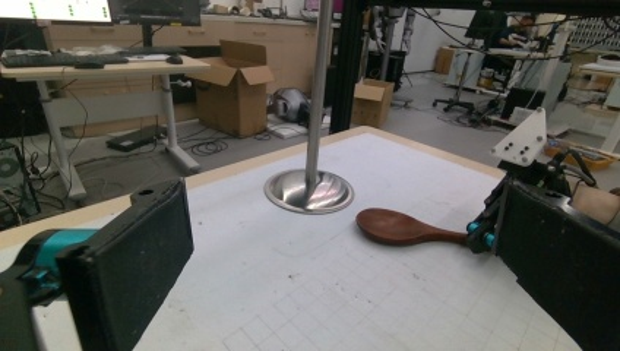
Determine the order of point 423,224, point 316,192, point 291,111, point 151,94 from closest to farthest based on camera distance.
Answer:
point 423,224, point 316,192, point 151,94, point 291,111

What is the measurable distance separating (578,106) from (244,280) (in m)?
4.501

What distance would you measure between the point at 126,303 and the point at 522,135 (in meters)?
0.424

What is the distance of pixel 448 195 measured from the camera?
562mm

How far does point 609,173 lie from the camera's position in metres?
2.397

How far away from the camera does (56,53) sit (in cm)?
145.9

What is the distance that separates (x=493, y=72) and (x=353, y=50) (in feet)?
9.493

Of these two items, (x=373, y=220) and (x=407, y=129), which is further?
(x=407, y=129)

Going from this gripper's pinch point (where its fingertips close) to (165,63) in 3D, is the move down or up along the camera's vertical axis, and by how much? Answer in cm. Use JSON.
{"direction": "up", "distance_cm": 56.4}

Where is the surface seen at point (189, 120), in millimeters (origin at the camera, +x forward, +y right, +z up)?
(2697, -1029, 467)

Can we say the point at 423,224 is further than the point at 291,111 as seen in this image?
No

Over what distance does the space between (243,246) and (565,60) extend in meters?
4.141

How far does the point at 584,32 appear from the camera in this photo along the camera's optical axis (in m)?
3.437

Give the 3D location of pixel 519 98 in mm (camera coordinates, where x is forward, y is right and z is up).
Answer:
(3148, 2094, 768)

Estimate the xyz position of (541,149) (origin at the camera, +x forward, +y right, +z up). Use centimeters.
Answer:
(36.4, 26.8, 3.0)

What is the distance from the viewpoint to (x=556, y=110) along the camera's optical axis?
11.817 feet

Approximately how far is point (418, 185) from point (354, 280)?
292mm

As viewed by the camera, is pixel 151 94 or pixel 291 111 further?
pixel 291 111

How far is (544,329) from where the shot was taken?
1.047 feet

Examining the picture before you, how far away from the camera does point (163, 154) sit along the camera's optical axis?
82.46 inches

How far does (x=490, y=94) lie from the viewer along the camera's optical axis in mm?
3864

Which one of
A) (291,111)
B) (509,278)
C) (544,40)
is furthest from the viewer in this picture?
(544,40)

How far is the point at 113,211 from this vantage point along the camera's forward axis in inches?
17.42

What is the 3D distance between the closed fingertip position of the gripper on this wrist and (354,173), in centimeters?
50.1

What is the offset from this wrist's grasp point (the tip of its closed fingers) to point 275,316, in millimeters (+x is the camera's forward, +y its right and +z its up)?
(194, -43, -130)

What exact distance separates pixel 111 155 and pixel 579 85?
483.0 cm

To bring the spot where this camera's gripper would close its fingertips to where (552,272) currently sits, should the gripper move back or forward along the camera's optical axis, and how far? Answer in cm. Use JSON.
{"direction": "back", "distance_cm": 4.2}
